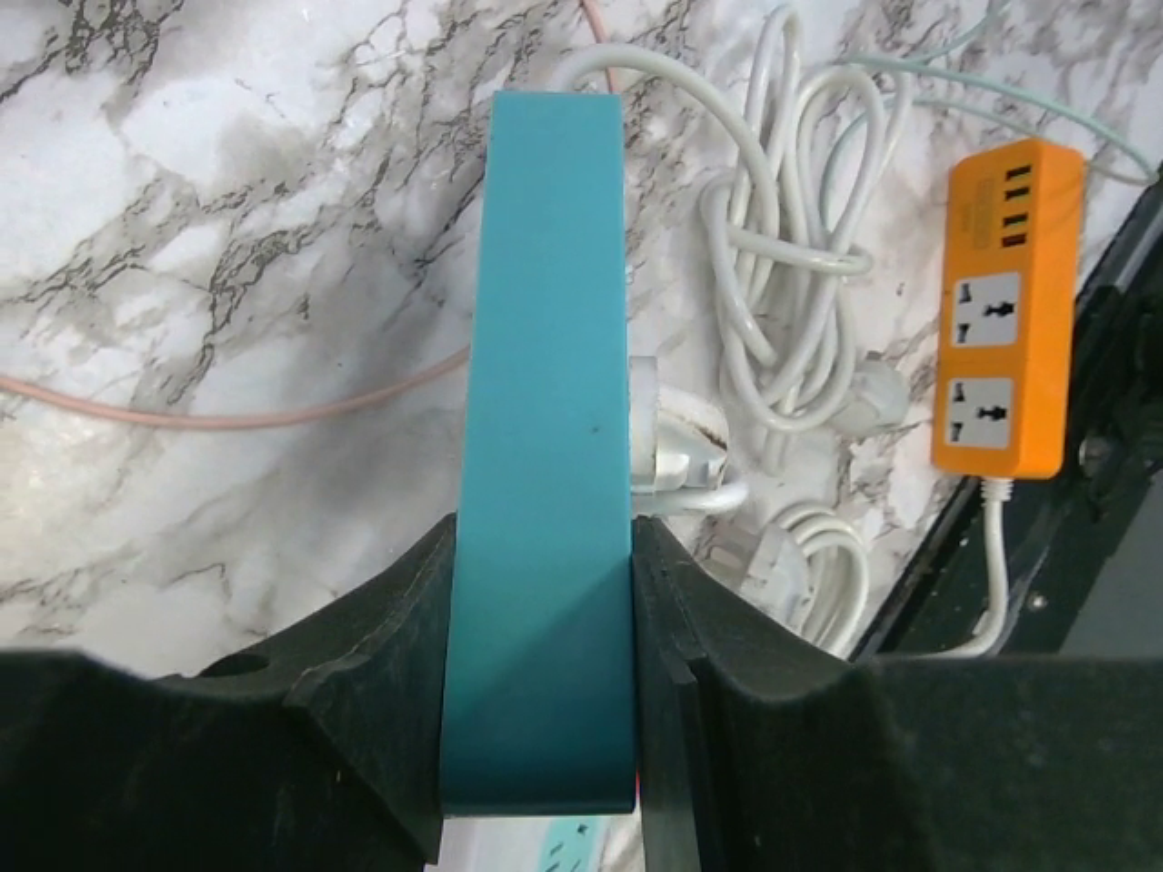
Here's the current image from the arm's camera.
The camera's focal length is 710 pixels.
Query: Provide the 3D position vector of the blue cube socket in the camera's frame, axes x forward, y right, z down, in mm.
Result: (115, -8, 38)
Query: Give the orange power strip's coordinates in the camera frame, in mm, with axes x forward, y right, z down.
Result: (331, 202, -117)
